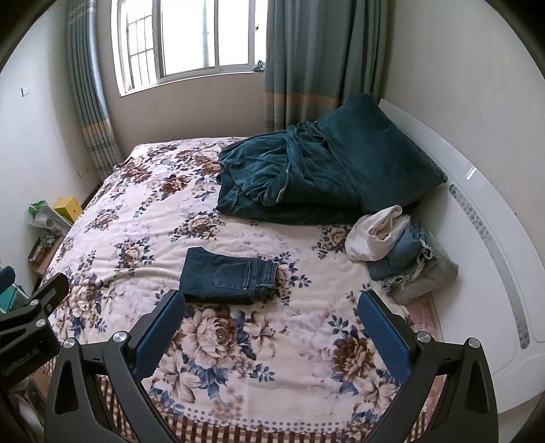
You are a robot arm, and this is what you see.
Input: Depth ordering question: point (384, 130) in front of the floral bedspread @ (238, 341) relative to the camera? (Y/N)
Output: N.
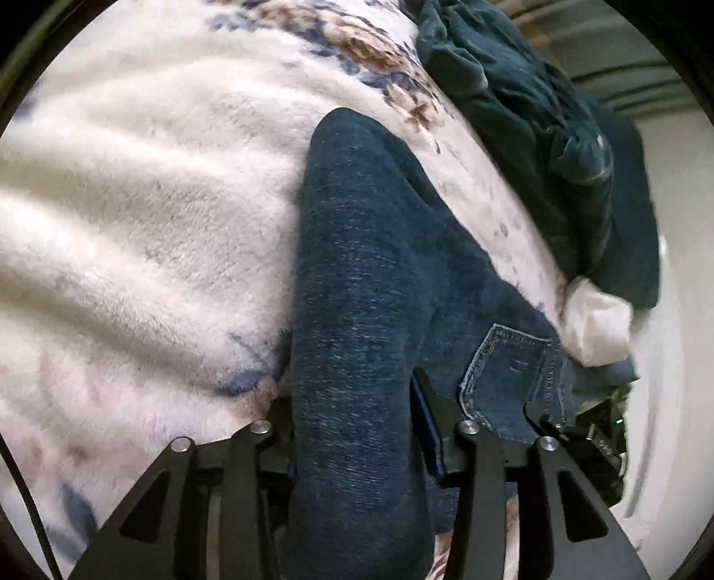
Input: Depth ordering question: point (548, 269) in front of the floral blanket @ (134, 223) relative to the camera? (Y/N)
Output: N.
